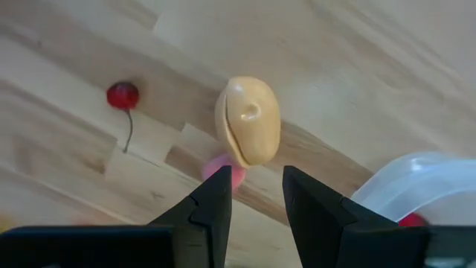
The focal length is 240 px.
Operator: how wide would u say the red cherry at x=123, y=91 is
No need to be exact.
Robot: 20mm.
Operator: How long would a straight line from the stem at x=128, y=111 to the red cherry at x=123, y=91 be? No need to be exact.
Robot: 24mm.
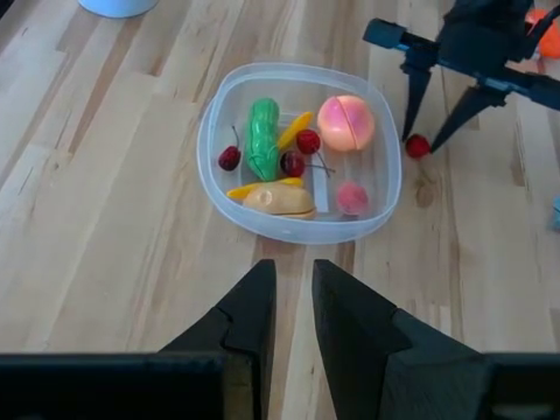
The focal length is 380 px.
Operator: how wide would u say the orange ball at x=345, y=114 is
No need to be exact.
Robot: 52mm.
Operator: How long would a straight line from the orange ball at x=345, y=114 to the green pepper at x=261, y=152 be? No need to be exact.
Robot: 84mm.
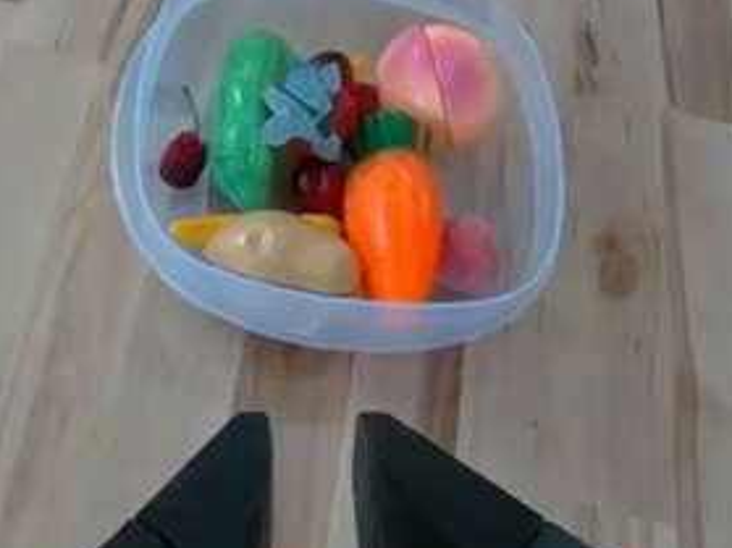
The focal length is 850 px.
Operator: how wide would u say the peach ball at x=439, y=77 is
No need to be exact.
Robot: 55mm.
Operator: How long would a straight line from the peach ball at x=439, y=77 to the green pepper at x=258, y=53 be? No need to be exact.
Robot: 74mm.
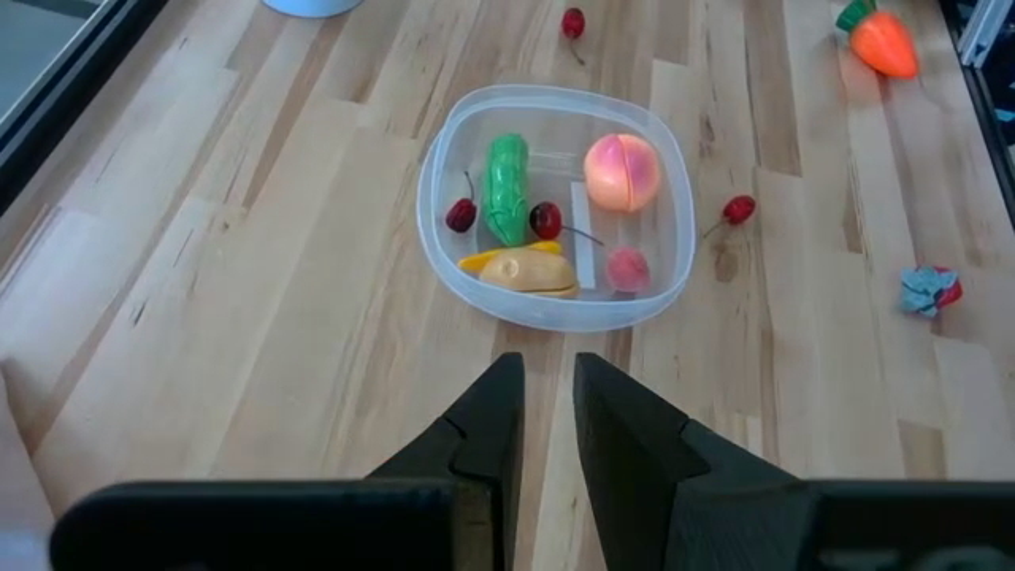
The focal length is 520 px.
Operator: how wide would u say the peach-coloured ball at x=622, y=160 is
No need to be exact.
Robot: 50mm.
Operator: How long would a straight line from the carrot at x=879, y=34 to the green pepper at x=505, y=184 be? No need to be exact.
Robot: 418mm.
